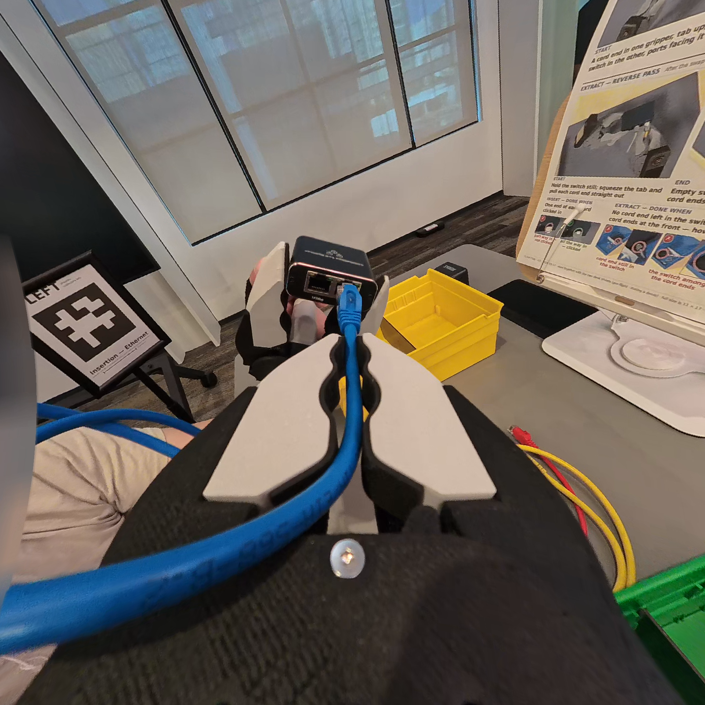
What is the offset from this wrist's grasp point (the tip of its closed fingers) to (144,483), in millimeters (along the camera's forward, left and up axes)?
(247, 274, -180)

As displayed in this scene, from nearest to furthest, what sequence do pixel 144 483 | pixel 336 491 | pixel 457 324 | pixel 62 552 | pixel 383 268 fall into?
pixel 336 491 → pixel 62 552 → pixel 144 483 → pixel 457 324 → pixel 383 268

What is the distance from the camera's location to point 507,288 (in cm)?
64.9

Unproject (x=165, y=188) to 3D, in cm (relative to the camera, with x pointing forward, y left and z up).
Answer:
(238.5, 151.2, 131.9)

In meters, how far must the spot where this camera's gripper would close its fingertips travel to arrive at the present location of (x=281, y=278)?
0.065

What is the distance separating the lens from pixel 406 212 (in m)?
3.027

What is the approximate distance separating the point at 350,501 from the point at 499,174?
3.787 metres

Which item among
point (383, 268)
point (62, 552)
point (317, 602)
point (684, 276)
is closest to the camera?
point (317, 602)

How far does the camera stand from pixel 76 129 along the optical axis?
1.984 meters

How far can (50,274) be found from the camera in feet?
2.315

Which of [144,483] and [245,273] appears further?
[245,273]

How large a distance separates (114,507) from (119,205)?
8.346ft

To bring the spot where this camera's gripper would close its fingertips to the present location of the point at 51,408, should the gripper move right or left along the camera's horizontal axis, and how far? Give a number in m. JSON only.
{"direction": "left", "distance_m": 0.147}

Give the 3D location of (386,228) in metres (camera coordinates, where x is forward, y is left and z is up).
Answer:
(3.038, -0.353, 1.269)

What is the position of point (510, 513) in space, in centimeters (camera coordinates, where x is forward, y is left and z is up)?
(6.1, -3.3, -3.3)

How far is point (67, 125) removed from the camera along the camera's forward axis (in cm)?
192.5

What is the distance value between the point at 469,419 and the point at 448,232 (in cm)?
324.0

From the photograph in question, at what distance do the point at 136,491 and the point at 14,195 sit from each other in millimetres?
1340

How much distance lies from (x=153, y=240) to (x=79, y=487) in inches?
102.24

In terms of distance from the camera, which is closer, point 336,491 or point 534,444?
point 336,491

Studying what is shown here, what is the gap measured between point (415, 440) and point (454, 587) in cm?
3.3

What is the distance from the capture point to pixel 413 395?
0.300ft

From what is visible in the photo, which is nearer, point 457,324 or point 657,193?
point 657,193

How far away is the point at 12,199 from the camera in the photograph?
1046mm

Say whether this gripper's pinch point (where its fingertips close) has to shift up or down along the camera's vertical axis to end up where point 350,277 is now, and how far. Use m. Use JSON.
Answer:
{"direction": "up", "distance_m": 0.038}

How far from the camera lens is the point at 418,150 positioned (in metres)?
2.787

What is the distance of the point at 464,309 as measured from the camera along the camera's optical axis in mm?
552
